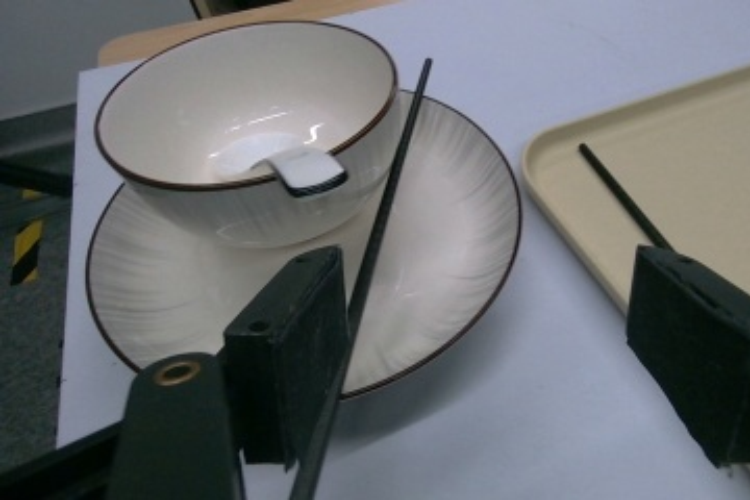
1. Would you need to add to the thin black chopstick near (621, 194)'s x-coordinate to reach the centre's x?
A) no B) yes
A
2. If you were moving the tray near (744, 155) instead, would you move it left or right, as the camera sees it, to put it dead centre?
A) left B) right
A
3. For the thin black chopstick near (621, 194) to be deleted by the crop, which half of the frame should be trimmed off, left or right?
A) left B) right
B
